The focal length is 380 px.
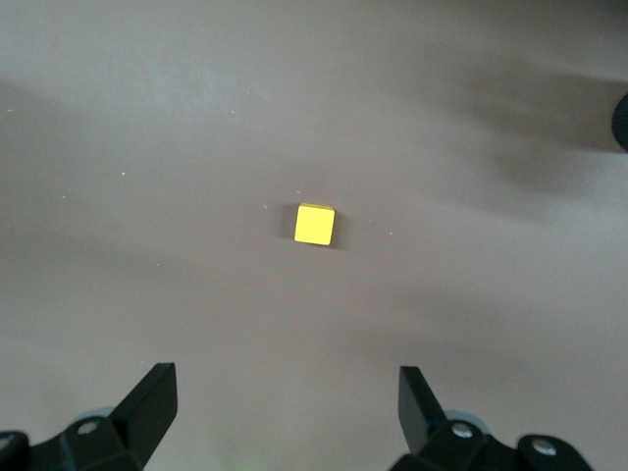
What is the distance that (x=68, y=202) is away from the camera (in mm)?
582

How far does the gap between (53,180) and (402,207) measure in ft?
1.750

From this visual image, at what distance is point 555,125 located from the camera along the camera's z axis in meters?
0.537

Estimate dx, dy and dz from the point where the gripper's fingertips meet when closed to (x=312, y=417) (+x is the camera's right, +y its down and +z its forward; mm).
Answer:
(4, 240, 465)

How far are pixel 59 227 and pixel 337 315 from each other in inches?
17.97

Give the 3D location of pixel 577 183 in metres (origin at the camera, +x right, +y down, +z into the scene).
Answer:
(0.381, -0.078, 0.549)

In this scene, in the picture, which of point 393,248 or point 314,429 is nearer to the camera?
point 393,248

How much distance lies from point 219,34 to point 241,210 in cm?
25.1

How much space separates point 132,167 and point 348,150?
325 millimetres

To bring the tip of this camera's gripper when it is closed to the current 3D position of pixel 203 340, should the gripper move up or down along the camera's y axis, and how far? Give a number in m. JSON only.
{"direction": "down", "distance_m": 0.108}

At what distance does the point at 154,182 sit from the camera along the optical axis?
1.875ft

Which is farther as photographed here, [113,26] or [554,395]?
[554,395]

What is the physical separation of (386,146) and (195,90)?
28.7 centimetres

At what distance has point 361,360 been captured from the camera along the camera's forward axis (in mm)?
608

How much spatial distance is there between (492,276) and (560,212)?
0.445ft

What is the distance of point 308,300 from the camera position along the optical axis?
59.5cm

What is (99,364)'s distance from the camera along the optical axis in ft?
2.055

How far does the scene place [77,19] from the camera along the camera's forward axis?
53.6 centimetres

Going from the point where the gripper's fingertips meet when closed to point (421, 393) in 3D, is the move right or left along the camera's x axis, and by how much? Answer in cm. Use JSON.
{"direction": "right", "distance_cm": 4.5}

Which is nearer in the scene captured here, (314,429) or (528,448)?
(528,448)

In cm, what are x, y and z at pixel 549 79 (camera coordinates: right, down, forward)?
(32.6, -22.0, 52.7)

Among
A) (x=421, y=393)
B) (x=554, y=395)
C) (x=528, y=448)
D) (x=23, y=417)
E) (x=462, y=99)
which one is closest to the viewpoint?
(x=528, y=448)

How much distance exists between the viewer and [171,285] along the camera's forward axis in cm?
59.9

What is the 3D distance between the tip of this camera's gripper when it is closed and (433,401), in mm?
66

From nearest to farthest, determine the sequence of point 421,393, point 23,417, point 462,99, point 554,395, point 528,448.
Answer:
point 528,448 < point 421,393 < point 462,99 < point 554,395 < point 23,417

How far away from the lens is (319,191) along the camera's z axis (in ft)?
1.855

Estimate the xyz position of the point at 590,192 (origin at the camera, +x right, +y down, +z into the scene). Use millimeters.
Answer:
(401, -65, 551)
